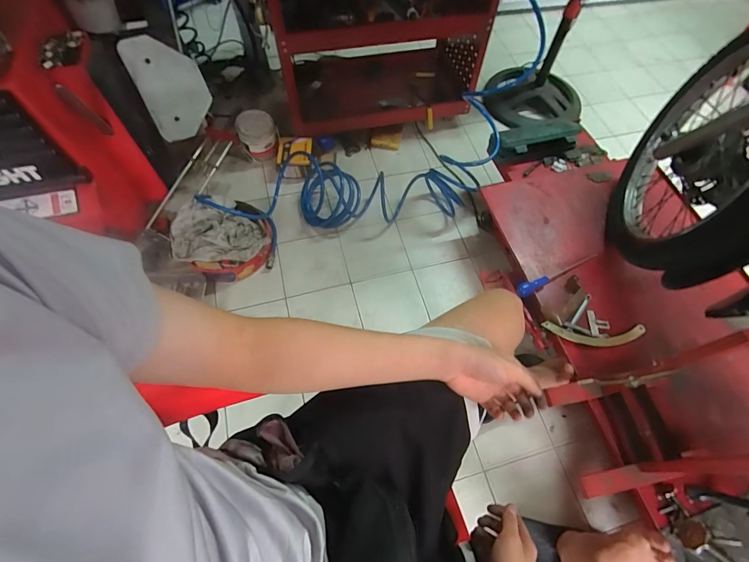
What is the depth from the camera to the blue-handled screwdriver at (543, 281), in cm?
95.0
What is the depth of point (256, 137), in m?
1.202
